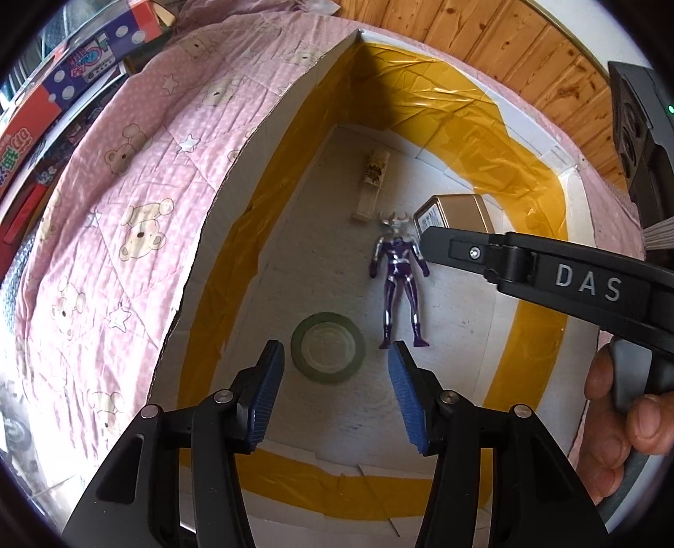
Of the two, the spot at column 450, row 212 and the spot at column 398, row 302, which is closest to the camera?
spot at column 450, row 212
How far away does the spot at column 525, row 380 sit from the point where this was shot in millimeters? No need to be exact.
151
From the camera, how far is the spot at column 390, row 134 in millimeters? No need to be exact.
224
The spot at column 501, row 368 is how far from the camera in millimeters? No need to be exact.
184
From this vantage point, how far off is the spot at column 467, row 116 in millimeters? No need to be exact.
168
